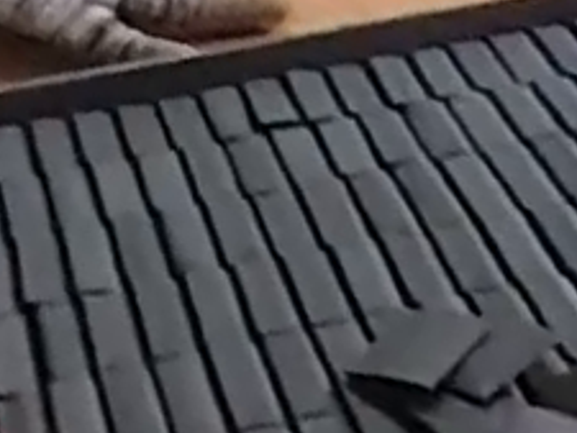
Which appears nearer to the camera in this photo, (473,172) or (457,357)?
(457,357)

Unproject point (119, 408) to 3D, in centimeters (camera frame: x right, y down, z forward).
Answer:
(-4.5, 5.1, 39.5)

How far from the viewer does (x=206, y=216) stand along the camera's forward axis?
18.17 inches

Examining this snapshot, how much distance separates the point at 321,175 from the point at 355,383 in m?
0.096

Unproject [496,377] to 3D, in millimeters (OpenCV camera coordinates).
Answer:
(52, 40, 391)

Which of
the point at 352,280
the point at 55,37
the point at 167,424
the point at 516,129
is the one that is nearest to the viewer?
the point at 167,424

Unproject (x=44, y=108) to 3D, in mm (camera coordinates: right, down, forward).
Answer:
(-84, -37, 507)

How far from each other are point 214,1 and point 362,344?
0.203 m

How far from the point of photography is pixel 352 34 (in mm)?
535

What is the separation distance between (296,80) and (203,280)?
106 millimetres

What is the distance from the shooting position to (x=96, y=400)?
1.303ft

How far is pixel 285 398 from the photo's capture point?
1.308 ft

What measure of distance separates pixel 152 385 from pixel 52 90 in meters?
0.147

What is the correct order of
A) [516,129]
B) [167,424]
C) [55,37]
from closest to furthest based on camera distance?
[167,424], [516,129], [55,37]

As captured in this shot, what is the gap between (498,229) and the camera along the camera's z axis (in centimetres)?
45.0

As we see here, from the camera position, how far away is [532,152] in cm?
48.2

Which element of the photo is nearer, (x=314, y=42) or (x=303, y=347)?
(x=303, y=347)

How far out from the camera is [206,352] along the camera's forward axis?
41.0 centimetres

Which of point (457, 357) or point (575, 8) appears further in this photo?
point (575, 8)

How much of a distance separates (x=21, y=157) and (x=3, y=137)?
0.014 m

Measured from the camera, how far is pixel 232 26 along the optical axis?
56.0cm

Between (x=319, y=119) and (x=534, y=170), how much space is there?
0.072 metres

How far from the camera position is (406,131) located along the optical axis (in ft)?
1.610
